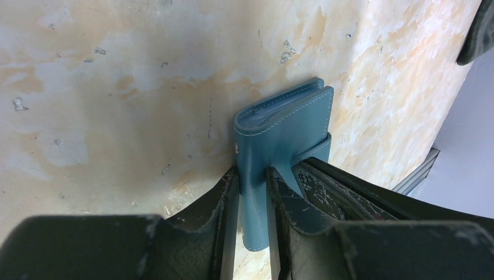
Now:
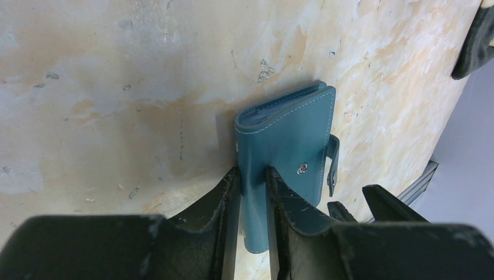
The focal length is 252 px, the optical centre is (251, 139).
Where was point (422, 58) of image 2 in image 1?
[430, 42]
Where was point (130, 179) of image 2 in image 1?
[163, 156]
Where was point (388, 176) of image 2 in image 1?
[393, 161]
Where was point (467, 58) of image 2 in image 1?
[473, 44]
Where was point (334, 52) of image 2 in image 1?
[350, 35]
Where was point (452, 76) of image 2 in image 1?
[458, 61]
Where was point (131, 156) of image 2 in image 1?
[165, 133]
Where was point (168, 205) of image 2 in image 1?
[195, 183]
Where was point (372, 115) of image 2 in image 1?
[382, 99]
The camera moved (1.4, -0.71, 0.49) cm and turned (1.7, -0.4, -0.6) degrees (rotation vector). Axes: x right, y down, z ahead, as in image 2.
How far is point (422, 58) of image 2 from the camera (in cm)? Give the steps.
In image 1: (430, 42)
Lens distortion: small
With the camera's turn undone = (430, 42) rotated by (-1.7, 0.4, 0.6) degrees = (432, 52)
Parallax in x = 432 - 422 = 10 px
Pixels from centre = 432 - 251 = 181 px
Depth = (focal length * move right - pixels from centre * move ahead) / parallax = (252 * 1.4 - 181 * 0.49) / 10 = (352.8 - 88.69) / 10 = 264.11 / 10 = 26.4 cm
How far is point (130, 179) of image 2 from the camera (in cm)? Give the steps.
In image 1: (163, 156)
Lens distortion: small
With the camera's turn undone = (163, 156) rotated by (-1.7, 0.4, 0.6) degrees = (165, 163)
Parallax in x = 165 - 130 = 35 px
Pixels from centre = 165 - 251 = -86 px
Depth = (focal length * move right - pixels from centre * move ahead) / parallax = (252 * 1.4 - (-86) * 0.49) / 35 = (352.8 - (-42.14)) / 35 = 394.94 / 35 = 11.3 cm
